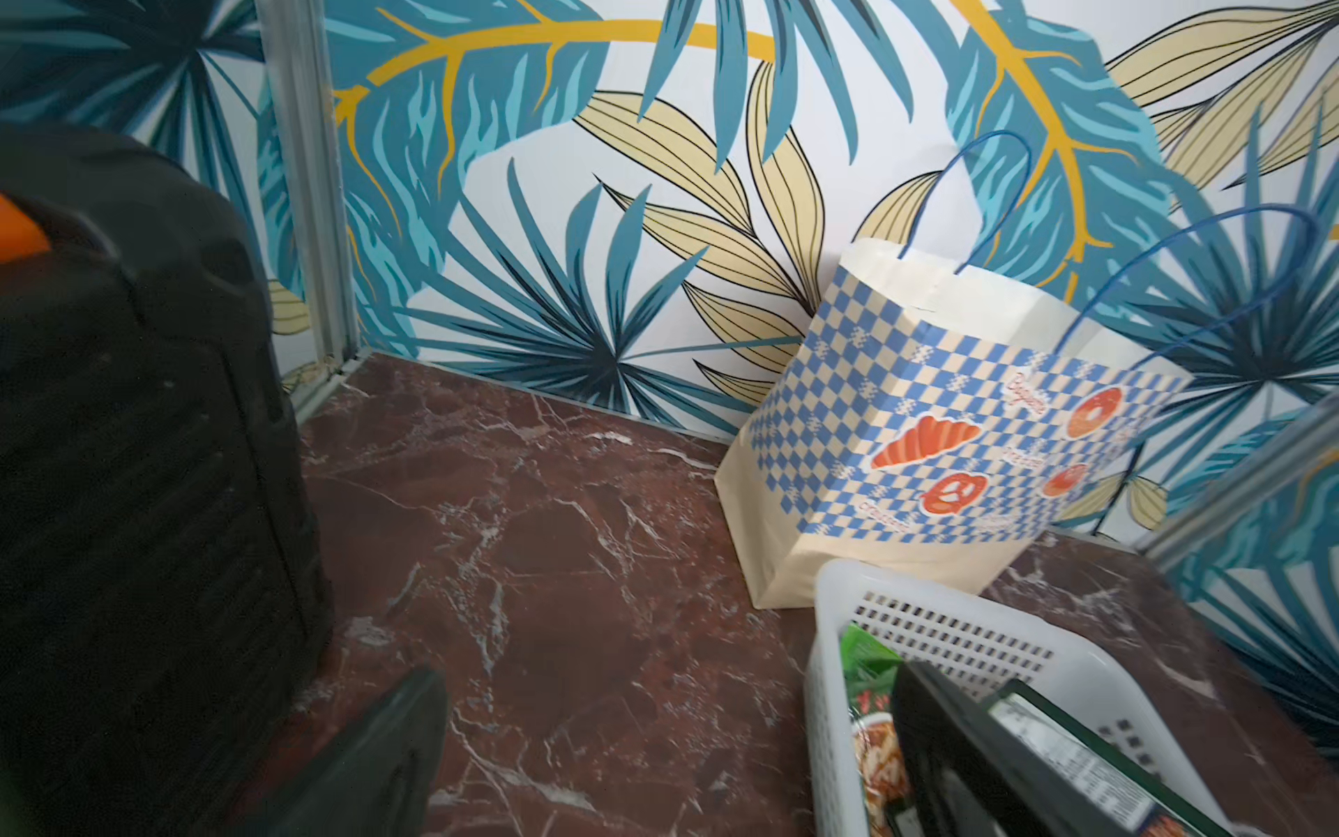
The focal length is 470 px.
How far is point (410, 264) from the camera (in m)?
0.507
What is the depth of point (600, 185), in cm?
46.2
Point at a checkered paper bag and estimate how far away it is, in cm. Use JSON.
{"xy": [927, 434], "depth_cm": 32.1}
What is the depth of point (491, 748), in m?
0.297
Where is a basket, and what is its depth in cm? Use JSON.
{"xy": [983, 643], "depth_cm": 37.2}
